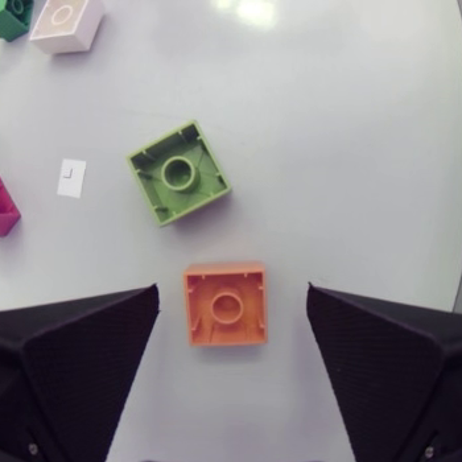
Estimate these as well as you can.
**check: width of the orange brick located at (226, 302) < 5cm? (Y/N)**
Y

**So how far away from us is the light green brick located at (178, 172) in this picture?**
~11.9cm

